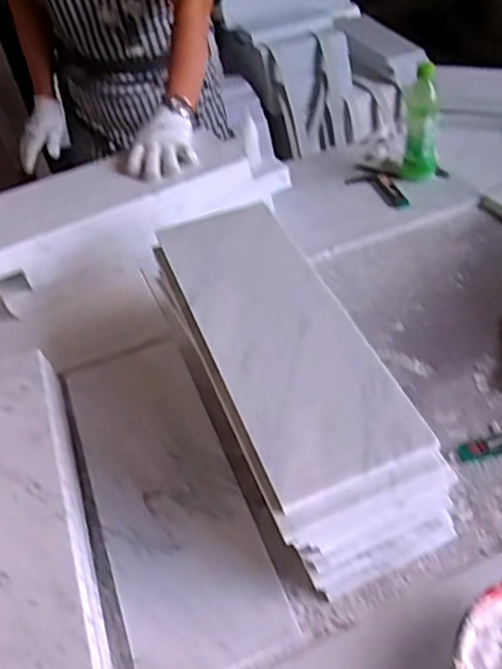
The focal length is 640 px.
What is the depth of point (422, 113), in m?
1.121
